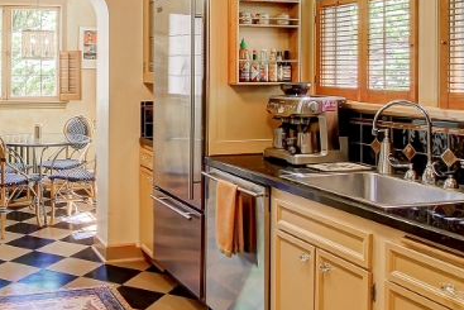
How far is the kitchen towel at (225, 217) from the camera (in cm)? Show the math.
Endpoints: (226, 180), (226, 255)
Actual size ≈ 36.6 cm
Size in the image = 255 − 180 = 75 px
Focal length ≈ 630 px
Distance from the camera = focal length × actual size / size in the image = 630 × 36.6 / 75 = 307.4 cm
